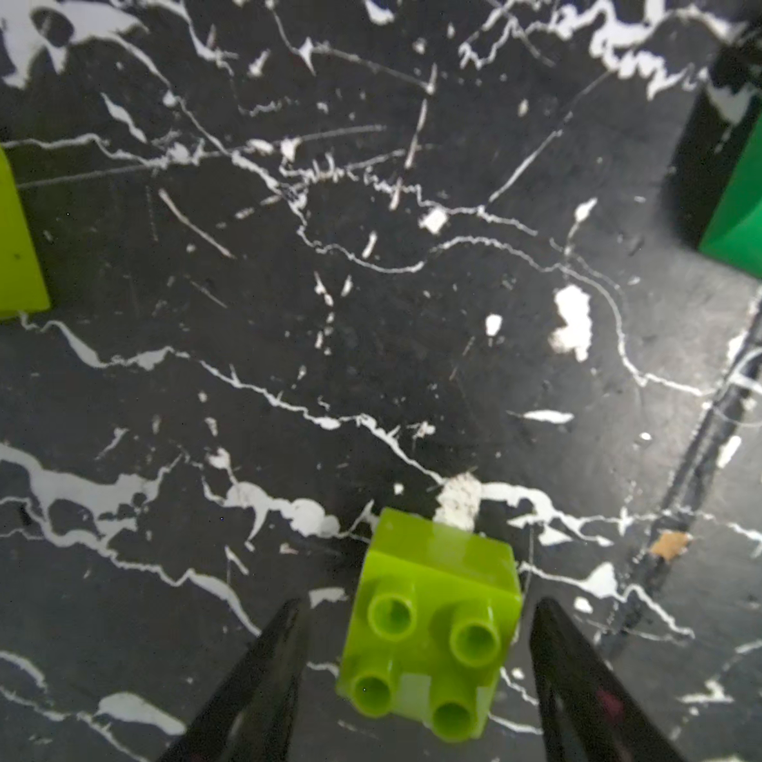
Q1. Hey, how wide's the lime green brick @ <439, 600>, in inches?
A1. 1.2 inches

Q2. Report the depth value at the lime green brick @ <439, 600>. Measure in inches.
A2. 3.3 inches

